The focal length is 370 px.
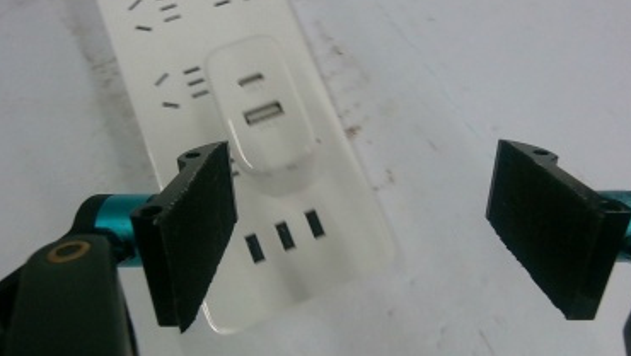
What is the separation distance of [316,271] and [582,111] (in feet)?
0.61

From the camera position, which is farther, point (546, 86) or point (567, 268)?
point (546, 86)

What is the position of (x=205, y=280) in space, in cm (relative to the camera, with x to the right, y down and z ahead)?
(-2.7, 2.5, 9.0)

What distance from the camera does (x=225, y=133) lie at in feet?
0.56

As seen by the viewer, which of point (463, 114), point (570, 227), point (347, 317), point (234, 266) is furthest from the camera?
point (463, 114)

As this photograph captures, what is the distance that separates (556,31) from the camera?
22.5 centimetres

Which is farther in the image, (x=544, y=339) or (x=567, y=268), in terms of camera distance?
(x=544, y=339)

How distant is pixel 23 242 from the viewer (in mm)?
188

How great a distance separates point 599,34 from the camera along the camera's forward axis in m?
0.23

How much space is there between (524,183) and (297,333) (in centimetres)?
13.3

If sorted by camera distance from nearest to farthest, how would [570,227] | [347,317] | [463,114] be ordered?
[570,227], [347,317], [463,114]

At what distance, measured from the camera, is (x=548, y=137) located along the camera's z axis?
209 mm

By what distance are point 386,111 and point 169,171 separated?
0.386 feet

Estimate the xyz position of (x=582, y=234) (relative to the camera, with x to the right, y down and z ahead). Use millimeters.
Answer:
(55, 12, 73)

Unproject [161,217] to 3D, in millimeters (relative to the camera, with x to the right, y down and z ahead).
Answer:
(-29, 8, 72)

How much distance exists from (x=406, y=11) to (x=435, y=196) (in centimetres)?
11.5

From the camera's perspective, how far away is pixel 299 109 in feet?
0.58

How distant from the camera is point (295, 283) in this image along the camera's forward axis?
158mm

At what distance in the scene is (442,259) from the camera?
7.54 inches

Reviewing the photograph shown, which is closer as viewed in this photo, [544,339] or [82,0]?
[544,339]

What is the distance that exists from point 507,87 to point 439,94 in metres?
0.04

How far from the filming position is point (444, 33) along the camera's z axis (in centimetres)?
22.1

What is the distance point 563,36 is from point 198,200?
24.6 cm
